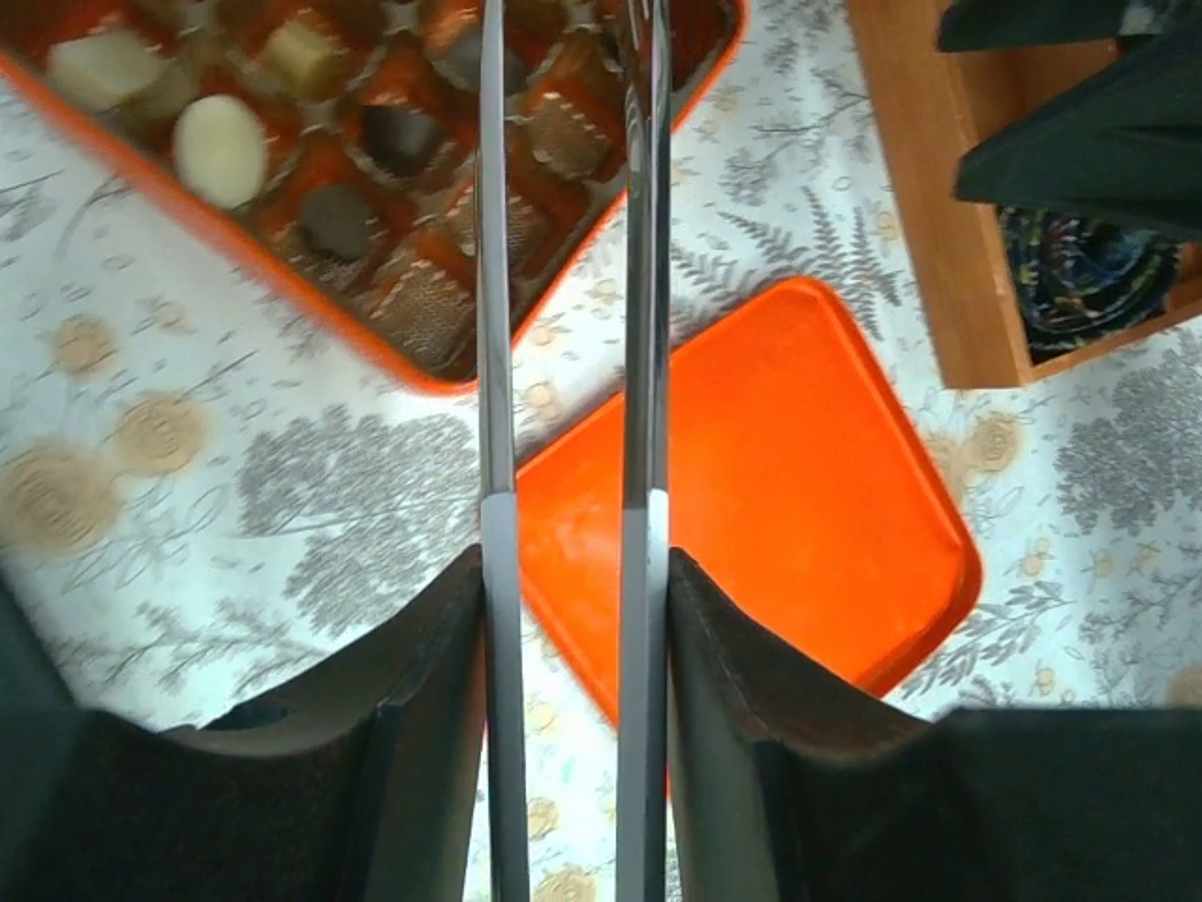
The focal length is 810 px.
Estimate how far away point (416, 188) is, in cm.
26.6
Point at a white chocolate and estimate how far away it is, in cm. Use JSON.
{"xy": [218, 139], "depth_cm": 26.2}
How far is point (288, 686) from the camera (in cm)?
8.6
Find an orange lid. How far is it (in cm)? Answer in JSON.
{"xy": [816, 517], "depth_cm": 36.6}
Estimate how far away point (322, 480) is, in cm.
30.5
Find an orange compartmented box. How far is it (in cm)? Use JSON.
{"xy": [278, 111], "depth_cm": 26.6}
